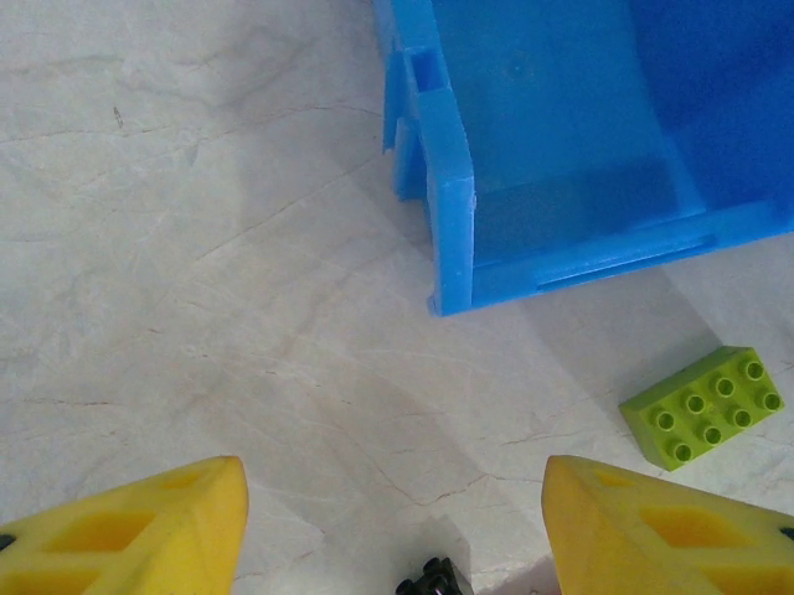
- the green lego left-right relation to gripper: right
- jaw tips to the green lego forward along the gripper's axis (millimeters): 110
